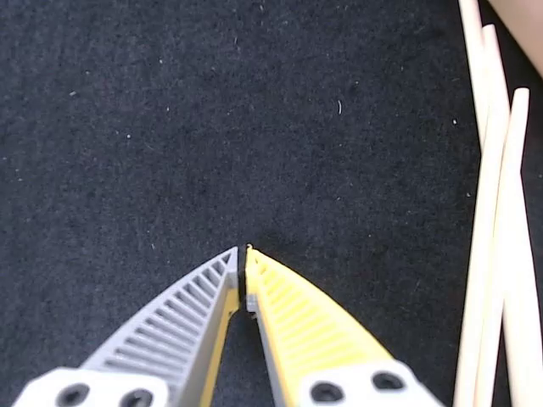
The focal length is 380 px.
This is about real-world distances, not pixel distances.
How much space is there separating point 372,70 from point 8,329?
15.8 cm

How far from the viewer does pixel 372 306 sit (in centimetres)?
13.5

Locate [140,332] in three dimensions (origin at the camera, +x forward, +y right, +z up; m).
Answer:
(0.091, -0.031, -0.031)

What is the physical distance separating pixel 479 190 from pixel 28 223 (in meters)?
0.157

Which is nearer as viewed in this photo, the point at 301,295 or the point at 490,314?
the point at 301,295

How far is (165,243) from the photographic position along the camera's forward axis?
0.135 meters

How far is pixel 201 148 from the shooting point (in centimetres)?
13.8

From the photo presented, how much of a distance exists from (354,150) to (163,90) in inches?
2.88

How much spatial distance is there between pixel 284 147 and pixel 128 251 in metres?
0.066

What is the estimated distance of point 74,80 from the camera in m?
0.139

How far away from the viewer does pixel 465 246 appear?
13.8 centimetres

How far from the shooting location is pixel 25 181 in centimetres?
13.4

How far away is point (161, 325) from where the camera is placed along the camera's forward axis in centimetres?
9.2

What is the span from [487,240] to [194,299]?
0.316ft

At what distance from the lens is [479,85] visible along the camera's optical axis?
14.2cm

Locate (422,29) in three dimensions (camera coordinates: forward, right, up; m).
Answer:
(0.146, 0.058, 0.066)

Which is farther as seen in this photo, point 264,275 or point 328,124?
point 328,124

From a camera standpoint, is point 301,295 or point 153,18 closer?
point 301,295

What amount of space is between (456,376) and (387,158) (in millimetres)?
77

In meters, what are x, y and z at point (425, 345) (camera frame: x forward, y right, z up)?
(0.134, 0.054, -0.050)

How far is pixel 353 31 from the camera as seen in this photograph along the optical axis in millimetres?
145
